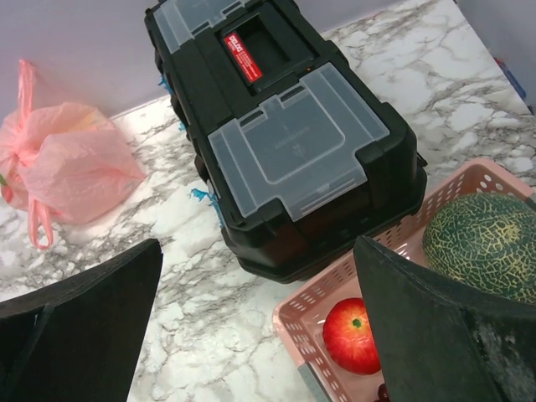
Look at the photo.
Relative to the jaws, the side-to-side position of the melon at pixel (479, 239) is 19 centimeters to the right.
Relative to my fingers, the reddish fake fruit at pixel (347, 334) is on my right.
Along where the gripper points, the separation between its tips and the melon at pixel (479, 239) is 8 centimeters.
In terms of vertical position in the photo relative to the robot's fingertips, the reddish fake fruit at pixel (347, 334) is further down.
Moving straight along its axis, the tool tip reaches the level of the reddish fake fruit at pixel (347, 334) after 3 centimeters.
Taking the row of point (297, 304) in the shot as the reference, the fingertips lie above it.
